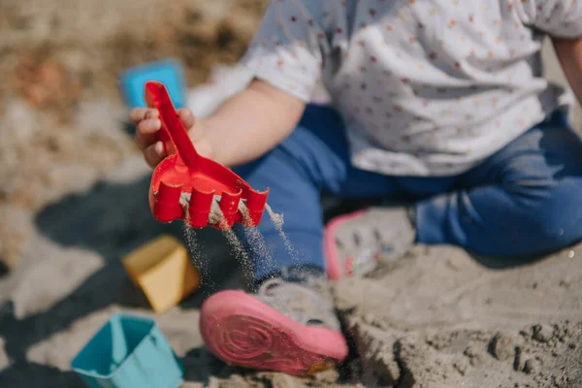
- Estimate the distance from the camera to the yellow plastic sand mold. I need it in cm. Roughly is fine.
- 89 centimeters.
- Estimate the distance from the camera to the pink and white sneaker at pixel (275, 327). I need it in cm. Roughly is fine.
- 75 centimeters.
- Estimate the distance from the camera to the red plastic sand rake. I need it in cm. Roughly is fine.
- 75 centimeters.
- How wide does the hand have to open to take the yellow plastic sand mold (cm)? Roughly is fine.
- 6 centimeters.
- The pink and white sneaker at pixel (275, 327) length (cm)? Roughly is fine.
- 13 centimeters.
